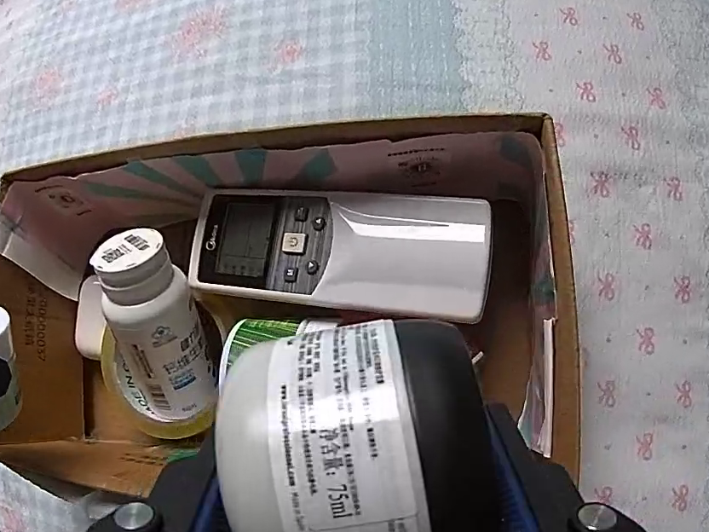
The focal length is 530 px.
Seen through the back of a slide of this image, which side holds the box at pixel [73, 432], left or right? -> Right.
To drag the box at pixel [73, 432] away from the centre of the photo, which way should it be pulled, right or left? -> Left.
